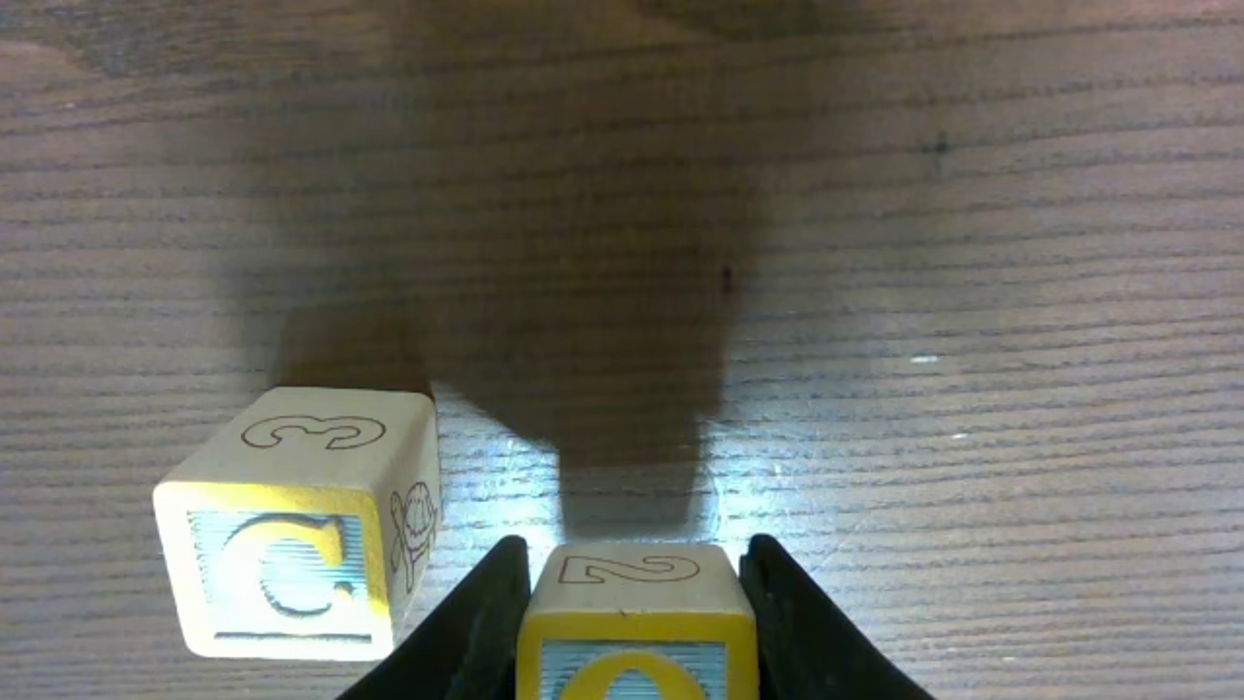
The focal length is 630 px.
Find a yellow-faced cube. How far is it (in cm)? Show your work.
Position in the image: (636, 632)
Edges: (523, 621), (755, 621)
Apparent size = 755 - 523 = 232 px
Real size ≈ 2.7 cm
Distance = focal length × real size / apparent size = 630 × 2.7 / 232 = 7.3 cm
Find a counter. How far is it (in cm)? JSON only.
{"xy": [972, 292], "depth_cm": 10.7}
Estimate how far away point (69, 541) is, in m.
0.119
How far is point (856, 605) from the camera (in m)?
0.129
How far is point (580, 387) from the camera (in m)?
0.111
